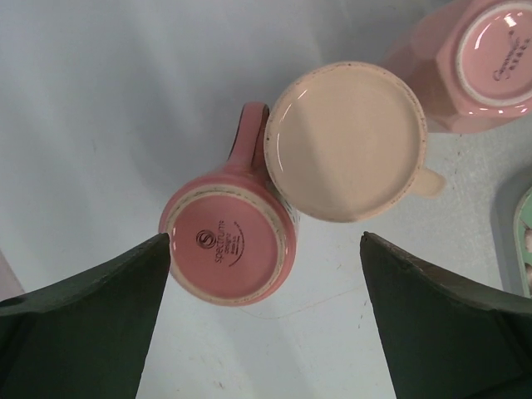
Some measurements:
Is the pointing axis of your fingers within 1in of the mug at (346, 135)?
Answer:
no
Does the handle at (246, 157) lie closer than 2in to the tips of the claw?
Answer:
no
